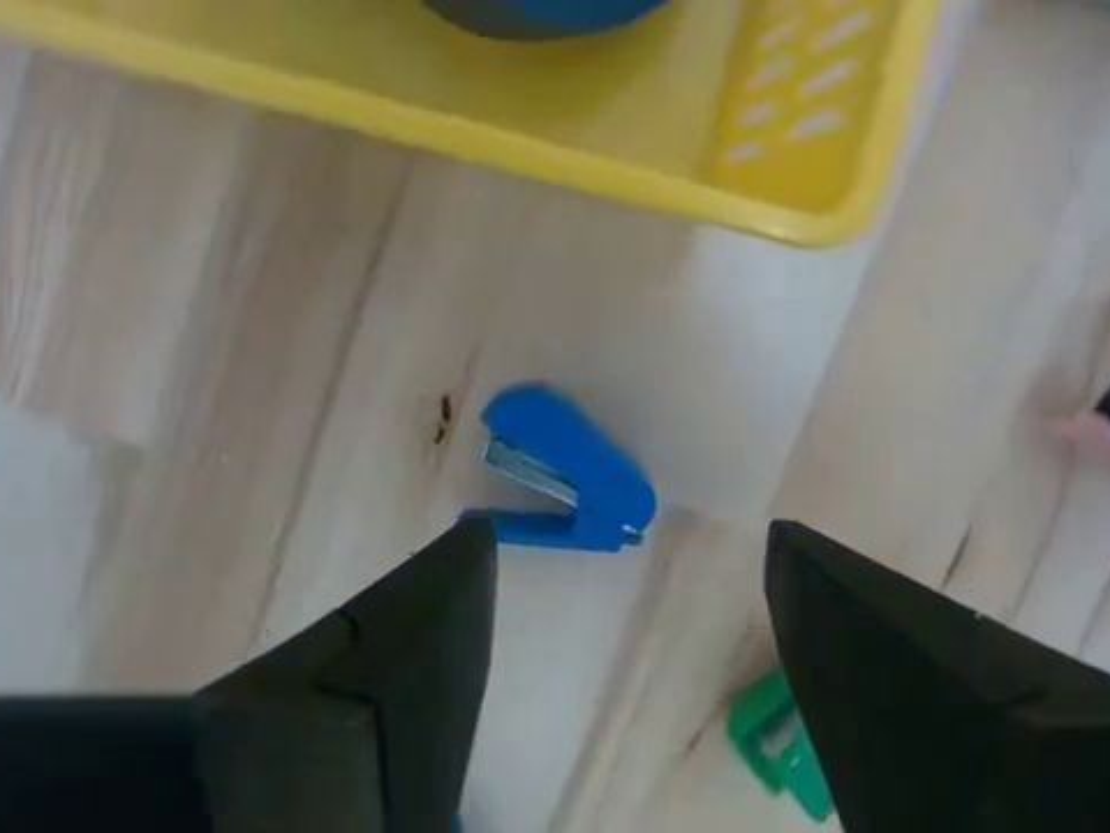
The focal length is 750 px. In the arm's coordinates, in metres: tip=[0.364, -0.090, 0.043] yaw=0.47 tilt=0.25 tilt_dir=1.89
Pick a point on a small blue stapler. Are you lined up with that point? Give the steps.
Small blue stapler: pixel (567, 470)
Spot straight below the gripper: (608, 493)
Offset right in the picture ≈ -0.008 m
Offset up in the picture ≈ 0.004 m
Picture right, in the arm's axes = (cos(yaw), sin(yaw)) = (cos(0.47), sin(0.47)) = (0.892, 0.453)
Picture up, in the arm's axes = (-sin(yaw), cos(yaw)) = (-0.453, 0.892)
Move = offset right × picture right + offset up × picture up = -0.008 × (0.892, 0.453) + 0.004 × (-0.453, 0.892) = (-0.009, 0.000) m
New position = tip + move = (0.364, -0.090) + (-0.009, 0.000) = (0.355, -0.090) m
Length of the move = √((-0.009)² + 0.000²) = 0.009 m
Lined up (within 0.02 m)? 0.009 < 0.02, so yes
